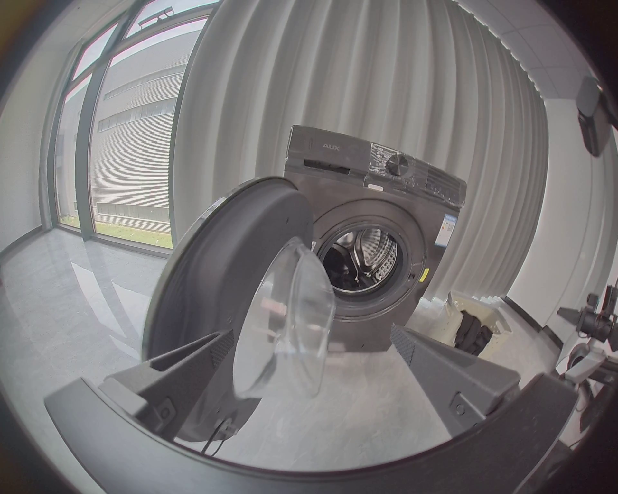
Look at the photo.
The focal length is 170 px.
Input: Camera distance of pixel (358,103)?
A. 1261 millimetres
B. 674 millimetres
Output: B
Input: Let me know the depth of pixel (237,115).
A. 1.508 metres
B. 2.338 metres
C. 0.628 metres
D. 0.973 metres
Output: C
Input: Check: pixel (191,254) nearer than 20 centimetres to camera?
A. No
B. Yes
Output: B
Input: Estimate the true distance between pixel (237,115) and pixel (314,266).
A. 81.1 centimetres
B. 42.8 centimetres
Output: A
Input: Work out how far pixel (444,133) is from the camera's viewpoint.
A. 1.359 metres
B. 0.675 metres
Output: B
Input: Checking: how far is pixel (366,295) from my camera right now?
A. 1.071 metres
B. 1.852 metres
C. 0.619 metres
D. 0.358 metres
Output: C
